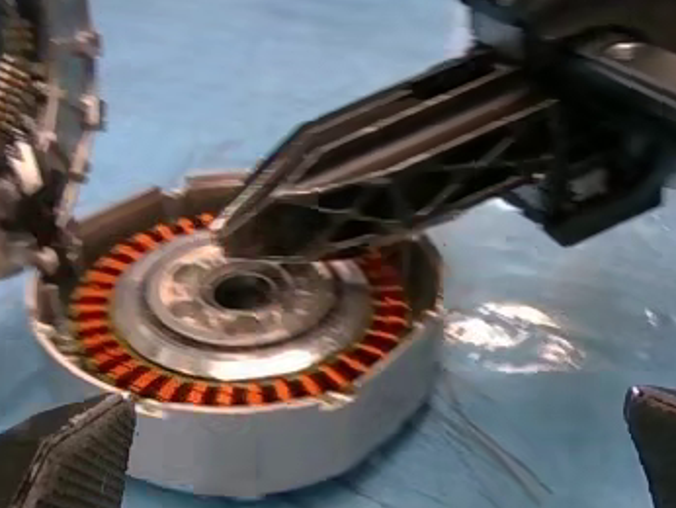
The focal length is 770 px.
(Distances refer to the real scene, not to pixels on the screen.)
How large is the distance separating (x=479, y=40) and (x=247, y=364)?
85 mm

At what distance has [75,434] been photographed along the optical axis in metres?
0.08

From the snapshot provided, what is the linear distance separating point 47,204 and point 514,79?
0.311 ft

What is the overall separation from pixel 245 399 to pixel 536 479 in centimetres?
7.2

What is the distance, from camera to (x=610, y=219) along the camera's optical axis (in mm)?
160

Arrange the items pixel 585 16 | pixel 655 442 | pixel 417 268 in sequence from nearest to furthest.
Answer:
pixel 655 442, pixel 585 16, pixel 417 268

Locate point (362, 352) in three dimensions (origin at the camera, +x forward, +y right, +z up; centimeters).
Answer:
(15.5, 0.5, -2.0)

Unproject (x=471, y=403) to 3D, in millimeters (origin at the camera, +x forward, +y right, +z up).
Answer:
(191, 33, -37)

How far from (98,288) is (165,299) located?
0.049 ft

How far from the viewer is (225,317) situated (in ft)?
0.51

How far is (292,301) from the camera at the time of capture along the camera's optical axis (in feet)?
0.54

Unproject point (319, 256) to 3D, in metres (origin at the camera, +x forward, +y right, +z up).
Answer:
(0.157, -0.004, -0.001)

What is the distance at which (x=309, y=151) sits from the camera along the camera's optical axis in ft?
0.51

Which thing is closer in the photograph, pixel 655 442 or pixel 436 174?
pixel 655 442

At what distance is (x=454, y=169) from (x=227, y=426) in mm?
64

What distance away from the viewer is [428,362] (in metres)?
0.17

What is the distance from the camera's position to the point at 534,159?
0.15 m

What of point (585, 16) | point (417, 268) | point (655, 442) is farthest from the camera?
point (417, 268)

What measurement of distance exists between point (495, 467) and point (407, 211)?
0.215ft

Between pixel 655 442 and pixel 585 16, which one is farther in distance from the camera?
pixel 585 16

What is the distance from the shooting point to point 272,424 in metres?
0.14

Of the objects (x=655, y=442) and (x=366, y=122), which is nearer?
(x=655, y=442)

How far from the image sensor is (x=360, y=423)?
0.15 m
